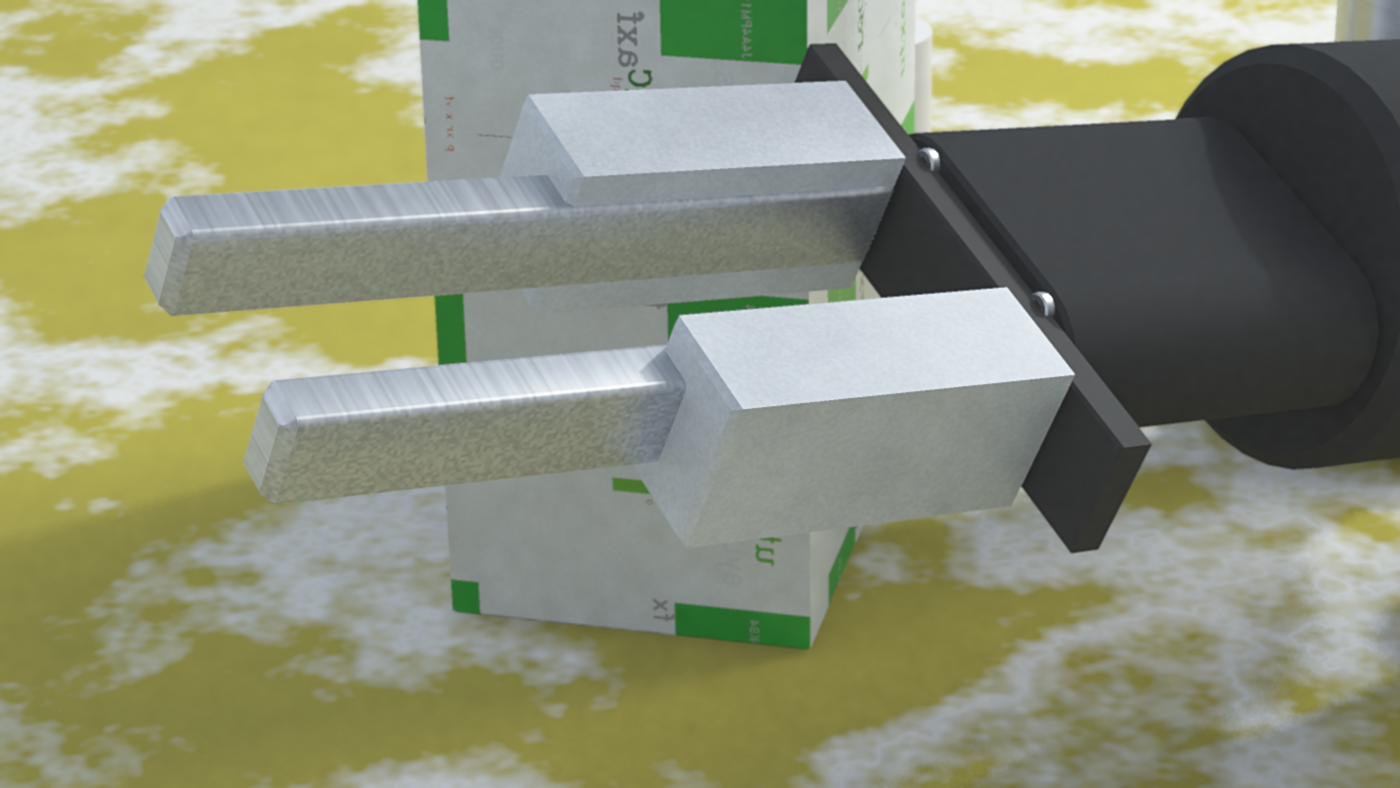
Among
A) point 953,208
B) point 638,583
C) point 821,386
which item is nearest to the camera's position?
point 821,386

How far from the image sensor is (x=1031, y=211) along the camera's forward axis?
495 mm

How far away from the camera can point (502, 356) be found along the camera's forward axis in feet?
1.909

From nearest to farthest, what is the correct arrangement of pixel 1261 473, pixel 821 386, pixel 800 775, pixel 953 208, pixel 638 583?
pixel 821 386, pixel 953 208, pixel 800 775, pixel 638 583, pixel 1261 473

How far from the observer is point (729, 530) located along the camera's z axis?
0.453 m

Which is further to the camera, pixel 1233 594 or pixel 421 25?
pixel 1233 594

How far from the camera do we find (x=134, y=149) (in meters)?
0.823

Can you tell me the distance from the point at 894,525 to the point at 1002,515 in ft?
0.070

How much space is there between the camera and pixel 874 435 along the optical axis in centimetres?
45.4

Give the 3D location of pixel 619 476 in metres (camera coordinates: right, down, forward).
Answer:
(-0.014, 0.015, 0.587)

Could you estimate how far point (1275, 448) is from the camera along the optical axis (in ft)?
1.746

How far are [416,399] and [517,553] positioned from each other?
175mm

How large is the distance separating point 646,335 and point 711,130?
93 mm

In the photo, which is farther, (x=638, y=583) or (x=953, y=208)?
(x=638, y=583)

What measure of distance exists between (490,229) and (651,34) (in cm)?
9.5

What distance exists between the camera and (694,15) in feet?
1.790

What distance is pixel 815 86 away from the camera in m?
0.504

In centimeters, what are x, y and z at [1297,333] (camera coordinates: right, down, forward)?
(9.0, -0.9, 50.0)

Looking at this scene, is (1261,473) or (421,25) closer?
(421,25)

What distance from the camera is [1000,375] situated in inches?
18.12

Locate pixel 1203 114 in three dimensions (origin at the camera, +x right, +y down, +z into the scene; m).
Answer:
(0.082, -0.046, 0.540)

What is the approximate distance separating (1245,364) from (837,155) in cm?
6.9

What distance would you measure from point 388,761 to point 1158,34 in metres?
0.400
